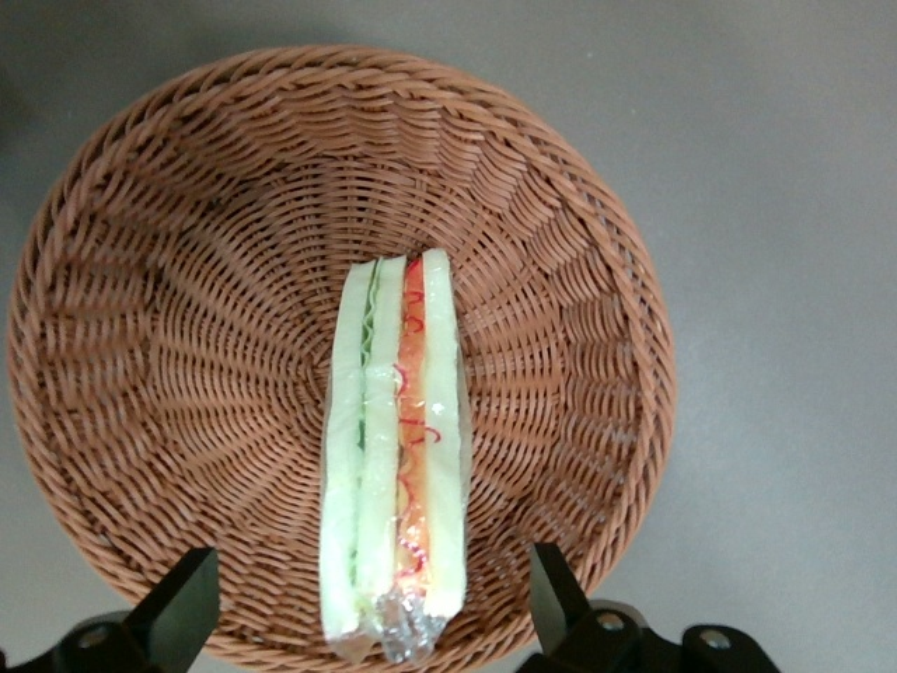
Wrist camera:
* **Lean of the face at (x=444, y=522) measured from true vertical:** 42°
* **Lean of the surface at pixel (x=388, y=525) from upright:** 47°
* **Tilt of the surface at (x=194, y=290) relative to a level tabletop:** 3°
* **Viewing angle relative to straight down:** 12°
